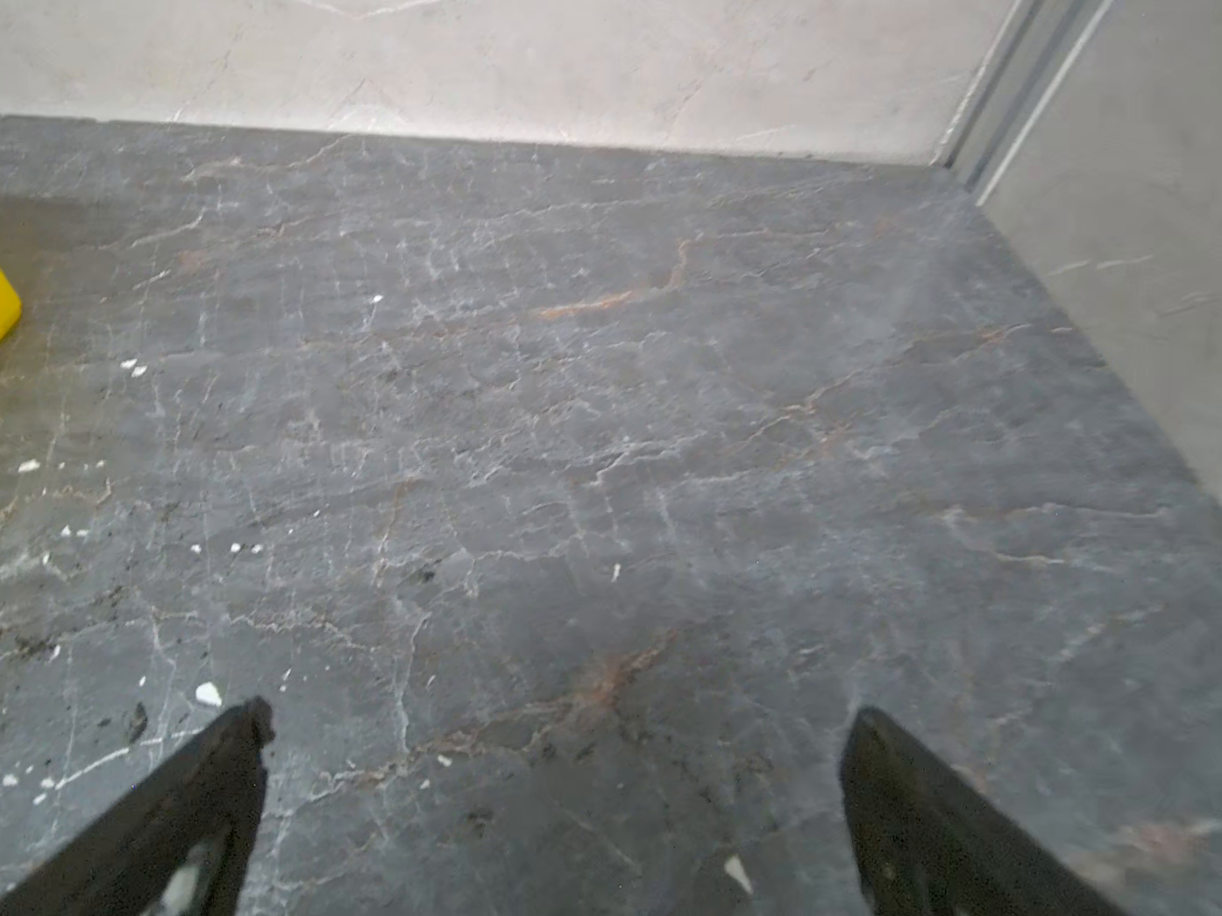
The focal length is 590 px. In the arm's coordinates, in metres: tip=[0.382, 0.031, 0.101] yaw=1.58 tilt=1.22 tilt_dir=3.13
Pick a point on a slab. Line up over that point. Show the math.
Slab: at (571, 416)
Going straight down, the gripper lands at: (532, 839)
Error right in the picture ~ 0.012 m
Error up in the picture ~ 0.142 m
Picture right, in the arm's axes = (cos(yaw), sin(yaw)) = (cos(1.58), sin(1.58)) = (-0.009, 1.000)
Picture up, in the arm's axes = (-sin(yaw), cos(yaw)) = (-1.000, -0.009)
Move = error right * picture right + error up * picture up = 0.012 * (-0.009, 1.000) + 0.142 * (-1.000, -0.009) = (-0.142, 0.011) m
New position = tip + move = (0.382, 0.031) + (-0.142, 0.011) = (0.240, 0.042) m
Length of the move = sqrt((-0.142)**2 + 0.011**2) = 0.142 m
Lined up already (within 0.02 m)? 0.142 >= 0.02, so no
